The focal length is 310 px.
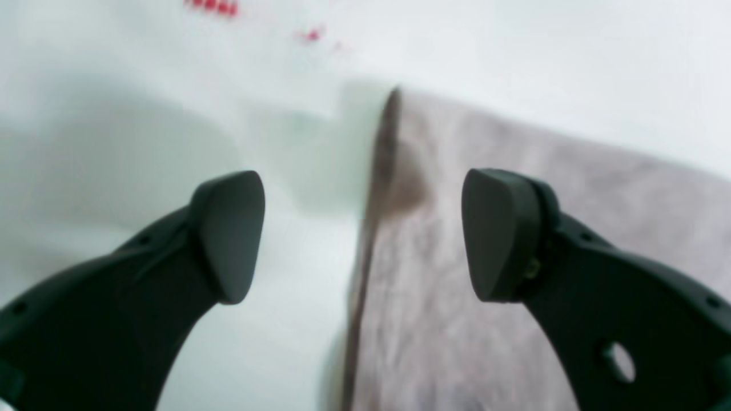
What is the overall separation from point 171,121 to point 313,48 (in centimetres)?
7.3

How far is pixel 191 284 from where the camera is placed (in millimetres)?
73

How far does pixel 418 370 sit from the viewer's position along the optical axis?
0.506 ft

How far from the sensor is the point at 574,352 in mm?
67

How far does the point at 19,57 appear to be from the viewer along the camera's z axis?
13.3cm

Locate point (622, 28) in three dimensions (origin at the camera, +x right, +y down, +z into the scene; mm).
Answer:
(135, -97, 164)

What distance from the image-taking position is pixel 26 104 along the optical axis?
5.21 inches

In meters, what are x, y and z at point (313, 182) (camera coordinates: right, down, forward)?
(-0.028, -0.012, 0.147)

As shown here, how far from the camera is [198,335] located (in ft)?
0.46

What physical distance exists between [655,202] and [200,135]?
0.775 ft

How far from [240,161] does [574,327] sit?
0.14 metres

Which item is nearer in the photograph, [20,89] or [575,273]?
[575,273]

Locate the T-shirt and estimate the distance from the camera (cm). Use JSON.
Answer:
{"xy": [629, 188], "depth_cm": 16.7}

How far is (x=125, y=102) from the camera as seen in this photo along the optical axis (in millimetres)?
137

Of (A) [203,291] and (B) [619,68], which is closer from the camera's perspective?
(A) [203,291]

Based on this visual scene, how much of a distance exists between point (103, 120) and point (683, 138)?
0.964 ft

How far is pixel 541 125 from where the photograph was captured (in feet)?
0.53
